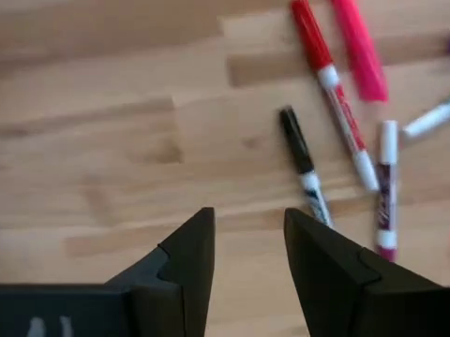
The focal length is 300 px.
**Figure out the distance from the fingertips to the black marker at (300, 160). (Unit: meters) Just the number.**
0.111

